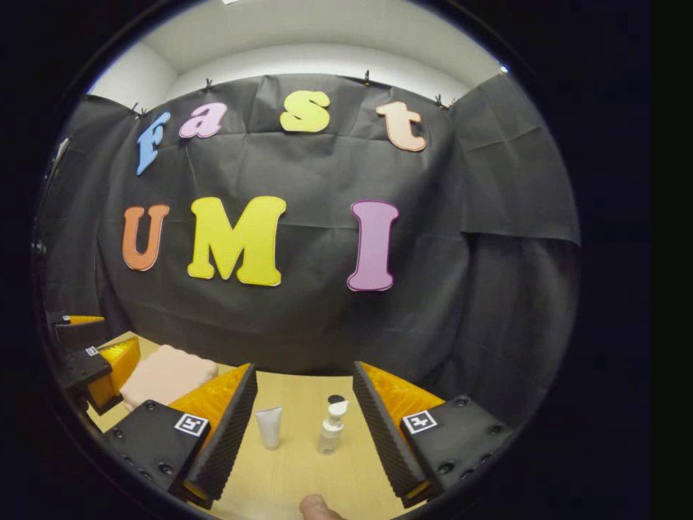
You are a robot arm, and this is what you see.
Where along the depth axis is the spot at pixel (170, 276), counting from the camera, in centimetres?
approximately 69.9 cm

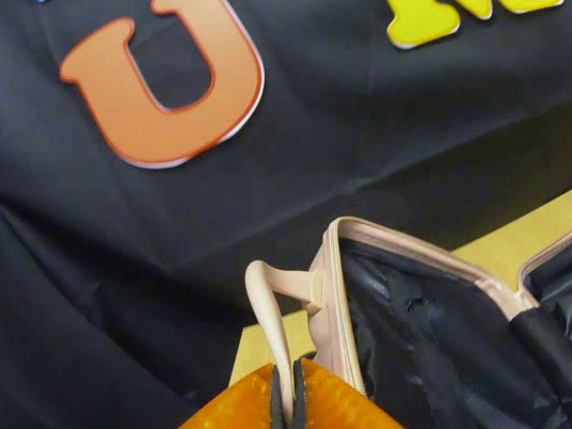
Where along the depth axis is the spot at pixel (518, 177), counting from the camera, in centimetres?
approximately 41.0 cm

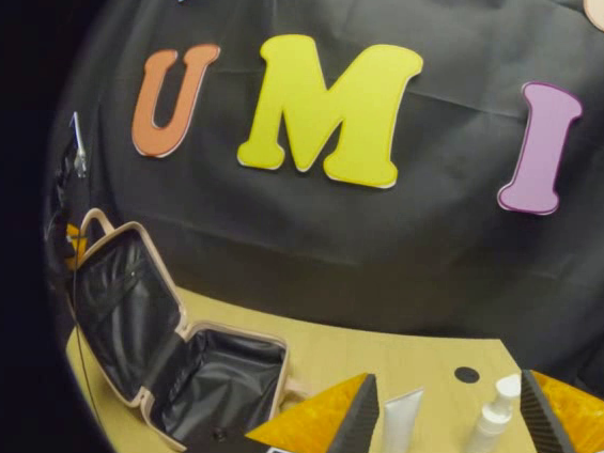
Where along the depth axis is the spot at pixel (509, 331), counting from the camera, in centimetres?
approximately 75.6 cm

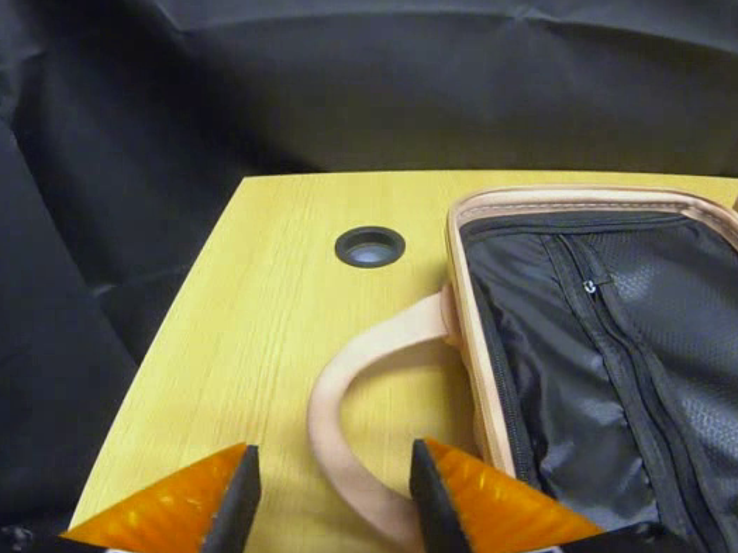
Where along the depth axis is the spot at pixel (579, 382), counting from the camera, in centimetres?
approximately 17.0 cm

